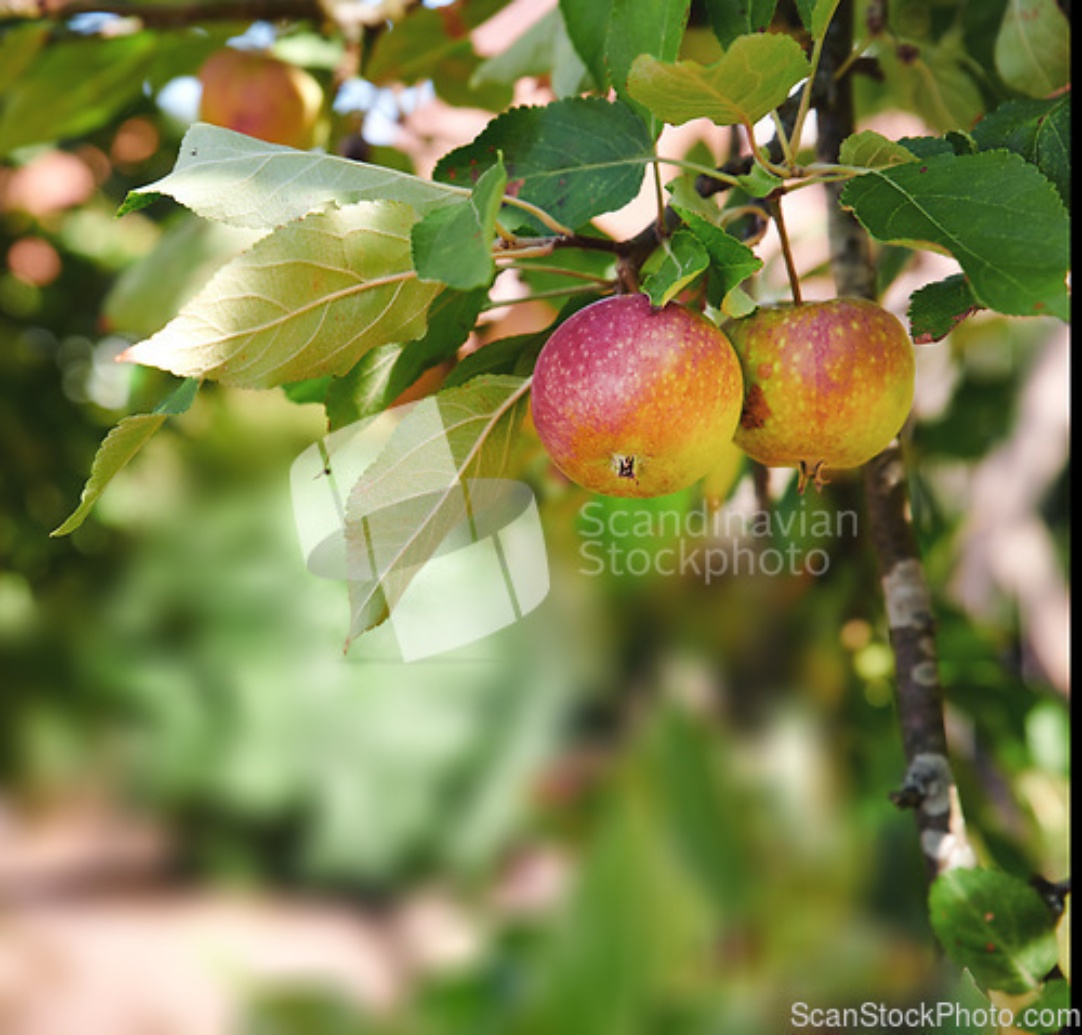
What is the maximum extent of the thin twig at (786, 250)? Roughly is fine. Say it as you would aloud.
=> thirty-one millimetres
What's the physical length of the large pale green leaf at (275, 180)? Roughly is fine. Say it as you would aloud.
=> eighty-six millimetres
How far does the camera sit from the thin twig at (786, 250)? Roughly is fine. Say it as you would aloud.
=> four hundred fifty-six millimetres
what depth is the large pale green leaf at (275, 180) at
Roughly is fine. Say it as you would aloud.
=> four hundred nineteen millimetres
